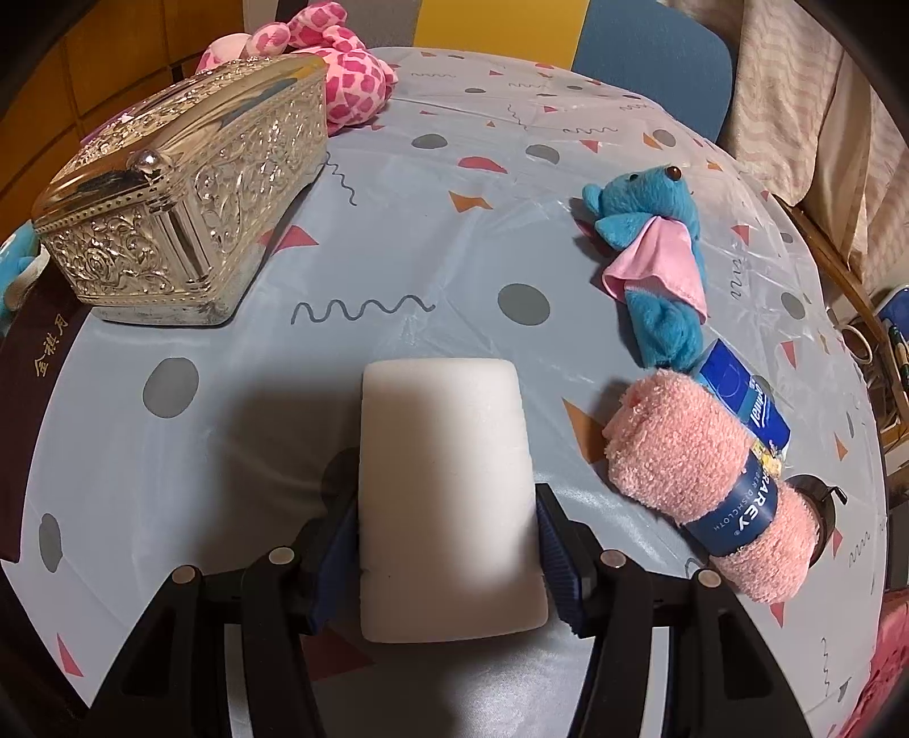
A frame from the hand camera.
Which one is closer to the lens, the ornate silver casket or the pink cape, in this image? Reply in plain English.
The ornate silver casket is the nearer one.
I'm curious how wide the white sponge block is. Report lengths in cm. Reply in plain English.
Roughly 5.2 centimeters.
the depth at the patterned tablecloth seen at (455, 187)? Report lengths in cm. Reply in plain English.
20.5 centimeters, roughly.
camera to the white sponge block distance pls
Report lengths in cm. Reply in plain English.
Estimated at 10.2 centimeters.
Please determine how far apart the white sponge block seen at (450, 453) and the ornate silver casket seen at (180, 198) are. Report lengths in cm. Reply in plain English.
My estimate is 12.5 centimeters.
